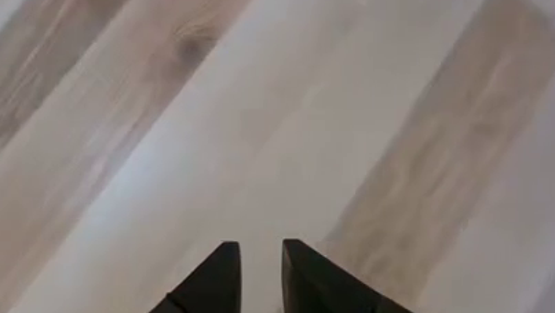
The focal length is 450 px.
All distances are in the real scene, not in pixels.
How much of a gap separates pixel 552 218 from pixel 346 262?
0.097 meters

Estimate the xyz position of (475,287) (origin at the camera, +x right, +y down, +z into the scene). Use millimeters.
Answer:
(85, 57, 200)

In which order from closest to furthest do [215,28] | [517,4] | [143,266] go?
[143,266] → [215,28] → [517,4]

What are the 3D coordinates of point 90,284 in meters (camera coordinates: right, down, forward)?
(-0.075, 0.052, 0.169)

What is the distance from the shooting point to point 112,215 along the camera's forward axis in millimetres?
176

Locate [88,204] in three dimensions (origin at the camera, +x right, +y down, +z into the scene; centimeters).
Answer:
(-7.8, 2.0, 17.5)

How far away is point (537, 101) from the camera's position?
22.3cm

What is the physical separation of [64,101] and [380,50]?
0.467 ft

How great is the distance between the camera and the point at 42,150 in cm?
17.6

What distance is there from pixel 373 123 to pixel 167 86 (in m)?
0.092

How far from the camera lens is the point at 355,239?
0.636 ft

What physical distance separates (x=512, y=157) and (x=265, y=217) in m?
0.117

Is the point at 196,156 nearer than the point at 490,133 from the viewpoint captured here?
Yes

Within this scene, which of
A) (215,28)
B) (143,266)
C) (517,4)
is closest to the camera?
(143,266)

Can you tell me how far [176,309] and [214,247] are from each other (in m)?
0.115

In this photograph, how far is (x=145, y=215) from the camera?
0.179 m

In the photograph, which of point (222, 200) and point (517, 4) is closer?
point (222, 200)

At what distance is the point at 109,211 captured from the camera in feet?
0.579

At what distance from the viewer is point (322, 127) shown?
20.1cm

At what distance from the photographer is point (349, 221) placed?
195 mm

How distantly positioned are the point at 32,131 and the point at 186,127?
0.065 m

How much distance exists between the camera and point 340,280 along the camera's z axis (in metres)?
0.082
